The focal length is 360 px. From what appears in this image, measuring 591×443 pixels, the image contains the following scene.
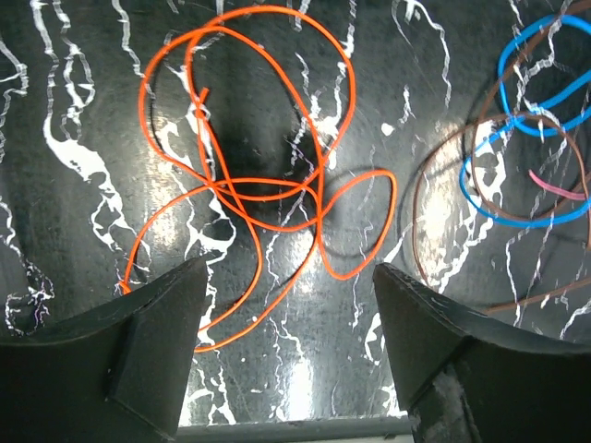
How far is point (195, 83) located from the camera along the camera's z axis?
17.3 centimetres

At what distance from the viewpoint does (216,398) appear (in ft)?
0.76

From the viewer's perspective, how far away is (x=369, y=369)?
0.784 feet

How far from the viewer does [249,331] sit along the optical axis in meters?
0.22

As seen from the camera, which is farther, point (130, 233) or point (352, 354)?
point (352, 354)

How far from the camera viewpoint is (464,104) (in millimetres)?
192

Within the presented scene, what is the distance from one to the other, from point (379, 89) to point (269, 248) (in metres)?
0.10

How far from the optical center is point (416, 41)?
7.05 inches

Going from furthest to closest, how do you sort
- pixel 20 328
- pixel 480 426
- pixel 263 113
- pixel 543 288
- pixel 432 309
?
pixel 543 288 > pixel 20 328 > pixel 263 113 > pixel 432 309 > pixel 480 426

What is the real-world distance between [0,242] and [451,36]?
0.26 metres

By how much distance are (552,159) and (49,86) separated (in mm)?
269

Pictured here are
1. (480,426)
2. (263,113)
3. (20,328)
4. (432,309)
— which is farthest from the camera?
(20,328)

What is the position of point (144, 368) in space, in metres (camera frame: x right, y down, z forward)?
(-0.042, 0.040, 0.099)

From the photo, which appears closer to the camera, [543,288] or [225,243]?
[225,243]

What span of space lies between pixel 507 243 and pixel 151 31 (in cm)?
22.9

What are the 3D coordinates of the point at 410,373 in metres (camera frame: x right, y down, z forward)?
(0.036, 0.047, 0.114)

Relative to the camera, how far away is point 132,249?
0.638ft

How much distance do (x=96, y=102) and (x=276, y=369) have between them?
0.599 ft

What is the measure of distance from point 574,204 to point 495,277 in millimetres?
64

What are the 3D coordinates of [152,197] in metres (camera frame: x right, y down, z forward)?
(-0.075, -0.014, 0.188)

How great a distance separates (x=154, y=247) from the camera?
0.643 ft

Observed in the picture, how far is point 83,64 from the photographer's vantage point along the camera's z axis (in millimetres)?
165

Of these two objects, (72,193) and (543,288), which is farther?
(543,288)
